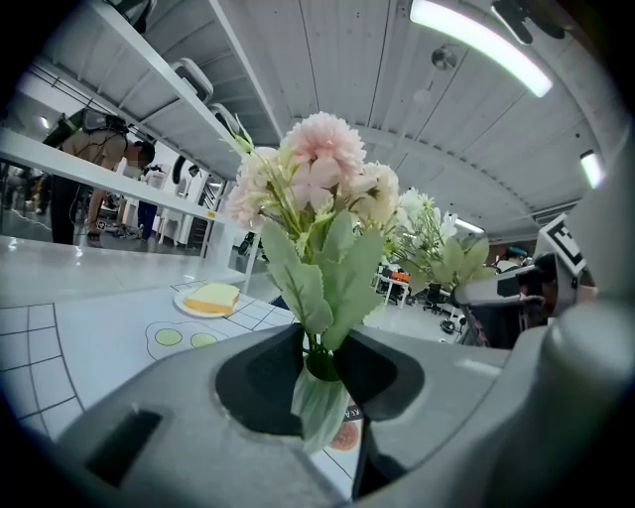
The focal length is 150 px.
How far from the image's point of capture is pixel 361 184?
117 mm

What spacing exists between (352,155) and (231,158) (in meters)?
1.08

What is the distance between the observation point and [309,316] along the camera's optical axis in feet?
0.31

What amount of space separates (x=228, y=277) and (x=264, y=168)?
1.15 metres

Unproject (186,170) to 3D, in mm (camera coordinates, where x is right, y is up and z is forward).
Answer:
(-2967, 1815, 2510)

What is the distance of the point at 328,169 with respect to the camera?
107mm

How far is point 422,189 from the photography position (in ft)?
8.94

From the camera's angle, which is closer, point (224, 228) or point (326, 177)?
point (326, 177)

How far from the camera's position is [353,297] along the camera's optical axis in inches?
3.58

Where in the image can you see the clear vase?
[319,410]

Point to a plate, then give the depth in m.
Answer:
(181, 303), 0.256 m

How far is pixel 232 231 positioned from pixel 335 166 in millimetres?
1695

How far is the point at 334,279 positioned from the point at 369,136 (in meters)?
2.44

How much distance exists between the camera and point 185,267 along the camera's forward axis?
86.1 cm

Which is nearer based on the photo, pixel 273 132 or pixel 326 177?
pixel 326 177

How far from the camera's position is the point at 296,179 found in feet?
0.36

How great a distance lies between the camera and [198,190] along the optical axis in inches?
105.66

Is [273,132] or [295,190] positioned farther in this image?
[273,132]

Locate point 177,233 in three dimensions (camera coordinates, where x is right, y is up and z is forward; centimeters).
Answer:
(-320.3, 37.2, 269.0)
